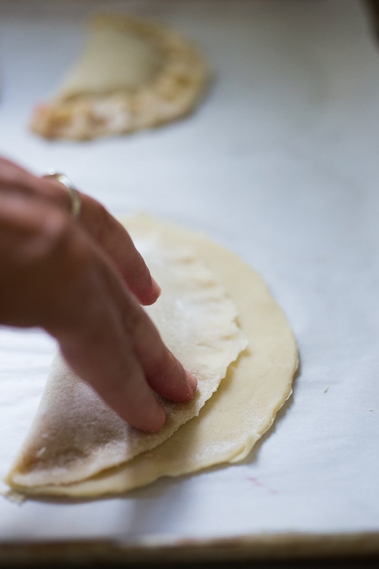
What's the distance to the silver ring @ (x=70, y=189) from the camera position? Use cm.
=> Looks like 32.7 centimeters.
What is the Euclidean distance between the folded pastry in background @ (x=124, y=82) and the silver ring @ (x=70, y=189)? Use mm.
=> Looks like 291 millimeters.
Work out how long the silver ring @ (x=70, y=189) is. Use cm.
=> Estimated 1.8 centimeters.
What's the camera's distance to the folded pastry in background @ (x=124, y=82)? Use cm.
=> I'd estimate 59.8 centimeters.
